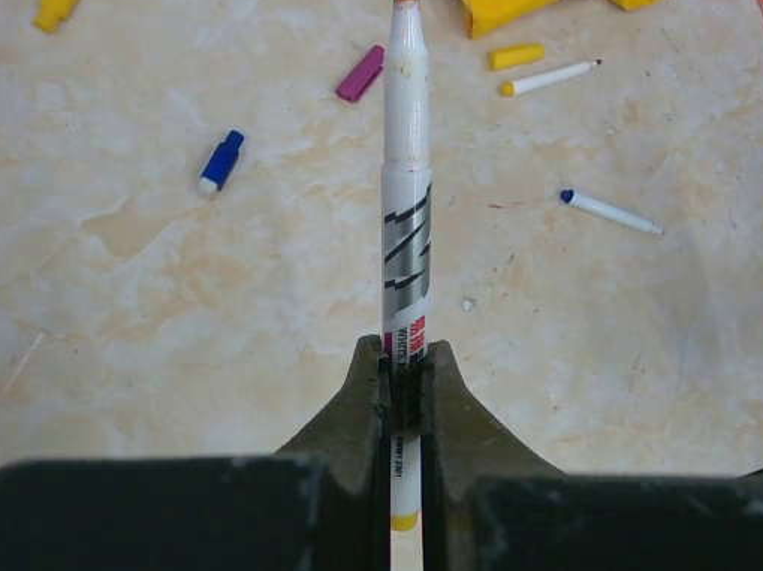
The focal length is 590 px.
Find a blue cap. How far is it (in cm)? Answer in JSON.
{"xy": [223, 160], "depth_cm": 31.8}
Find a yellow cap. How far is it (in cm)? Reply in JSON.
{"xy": [512, 56], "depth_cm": 39.1}
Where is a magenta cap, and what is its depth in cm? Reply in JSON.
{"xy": [368, 69], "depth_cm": 35.8}
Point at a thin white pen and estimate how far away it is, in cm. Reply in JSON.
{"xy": [572, 198], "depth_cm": 39.2}
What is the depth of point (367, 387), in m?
0.108
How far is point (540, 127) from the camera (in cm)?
40.1
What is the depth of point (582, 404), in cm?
38.4
